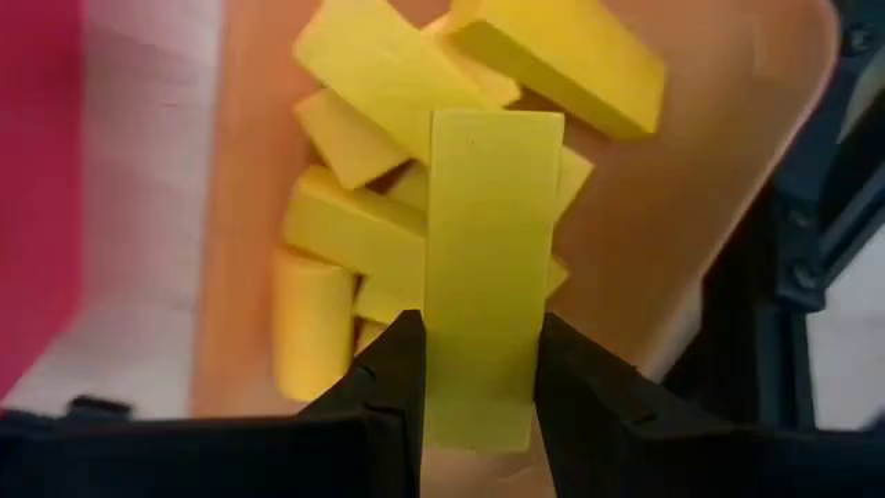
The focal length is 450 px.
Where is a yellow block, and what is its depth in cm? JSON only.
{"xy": [499, 145], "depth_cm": 7.9}
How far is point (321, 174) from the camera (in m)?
0.137
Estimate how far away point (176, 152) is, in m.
0.168
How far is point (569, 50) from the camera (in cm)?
12.2
